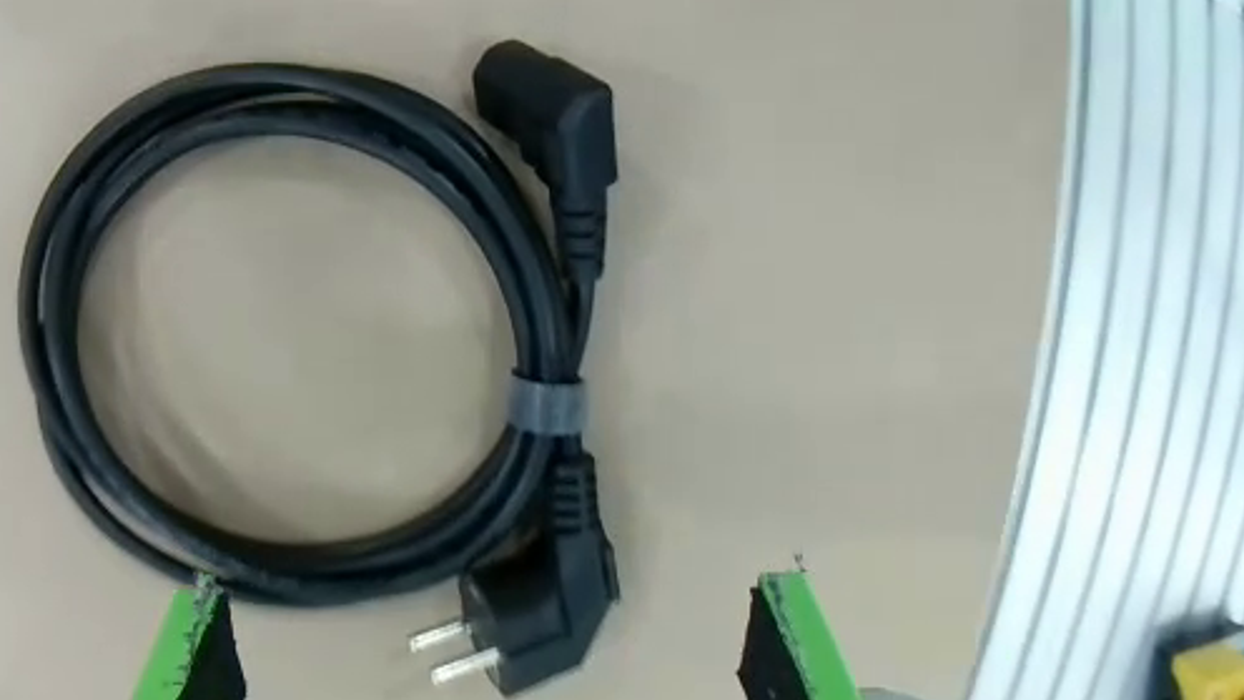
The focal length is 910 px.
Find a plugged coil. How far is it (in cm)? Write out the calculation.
Pixel: (545, 407)
Endpoints: (316, 67), (319, 604)
Apparent size = sqrt((319 - 316)^2 + (604 - 67)^2) = 537 px
Real size: about 14.2 cm
Distance = focal length * real size / apparent size = 910 * 14.2 / 537 = 24.1 cm
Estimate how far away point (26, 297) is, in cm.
22.4
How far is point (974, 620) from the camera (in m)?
0.257
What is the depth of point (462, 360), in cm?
24.1
